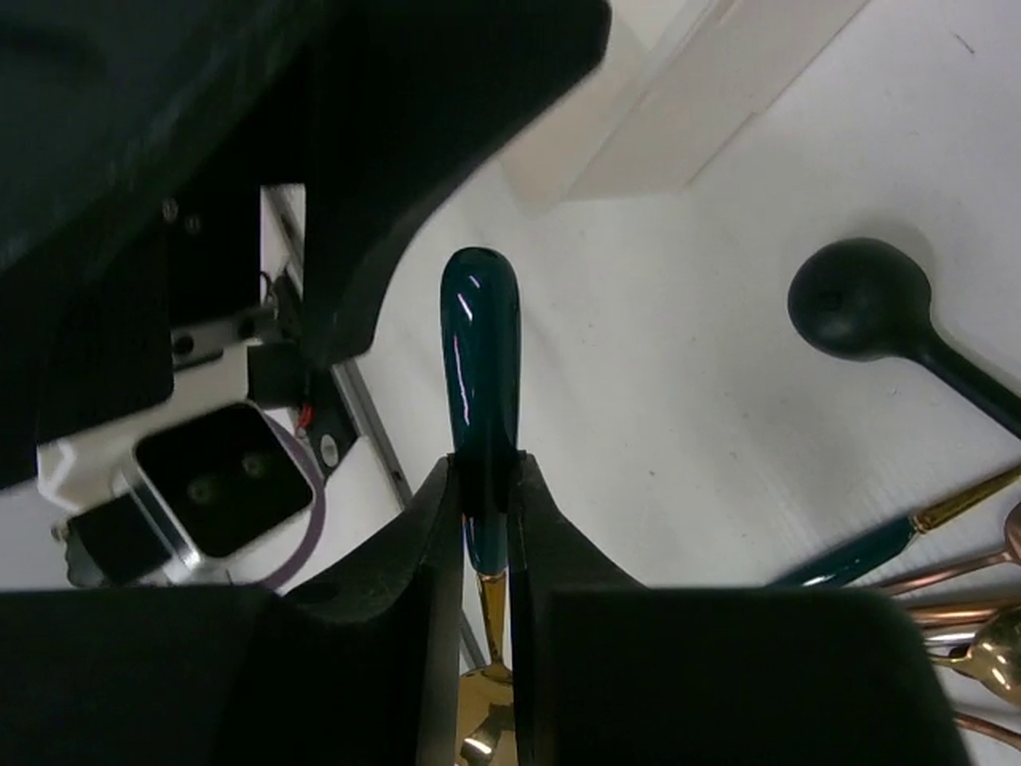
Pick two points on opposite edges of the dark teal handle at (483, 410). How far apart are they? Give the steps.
Physical size ≈ 1.4 cm
Edges: (450, 412), (517, 409)
Apparent size = √((517 − 450)² + (412 − 409)²) = 67 px
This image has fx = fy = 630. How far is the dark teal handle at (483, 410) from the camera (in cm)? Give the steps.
Distance from the camera = focal length × physical size ÷ apparent size = 630 × 1.4 ÷ 67 = 13.2 cm
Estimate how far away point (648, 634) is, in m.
0.032
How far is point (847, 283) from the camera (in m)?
0.230
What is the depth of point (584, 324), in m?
0.349
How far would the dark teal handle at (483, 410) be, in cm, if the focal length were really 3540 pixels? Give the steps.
Distance from the camera = focal length × physical size ÷ apparent size = 3540 × 1.4 ÷ 67 = 74.0 cm
